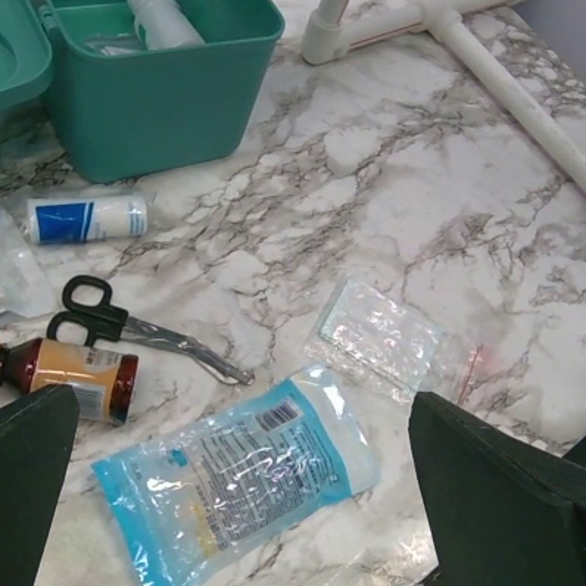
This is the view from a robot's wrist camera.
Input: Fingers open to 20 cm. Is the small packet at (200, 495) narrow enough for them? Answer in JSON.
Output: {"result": true}
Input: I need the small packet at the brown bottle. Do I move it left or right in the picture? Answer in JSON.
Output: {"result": "left"}
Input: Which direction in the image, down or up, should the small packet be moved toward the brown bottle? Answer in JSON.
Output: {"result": "up"}
